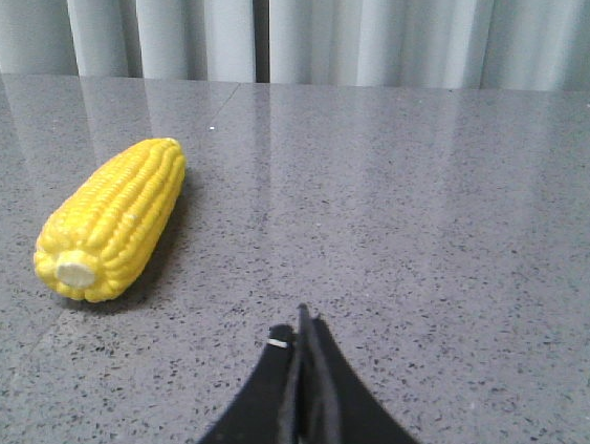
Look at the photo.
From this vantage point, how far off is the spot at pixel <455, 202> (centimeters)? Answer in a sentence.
From the viewpoint of this photo, the spot at pixel <455, 202> is 36.5 centimeters away.
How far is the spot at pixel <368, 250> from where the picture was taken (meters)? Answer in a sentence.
The camera sees the spot at pixel <368, 250> at a depth of 0.305 meters.
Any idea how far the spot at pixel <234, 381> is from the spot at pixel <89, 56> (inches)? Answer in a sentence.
The vector from the spot at pixel <234, 381> to the spot at pixel <89, 56> has a length of 24.3 inches.
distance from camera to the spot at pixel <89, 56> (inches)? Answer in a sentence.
Looking through the camera, the spot at pixel <89, 56> is about 27.4 inches away.
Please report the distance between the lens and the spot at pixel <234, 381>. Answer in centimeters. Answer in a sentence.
From where the picture was taken, the spot at pixel <234, 381> is about 21.1 centimeters away.
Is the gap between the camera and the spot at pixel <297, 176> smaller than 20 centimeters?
no
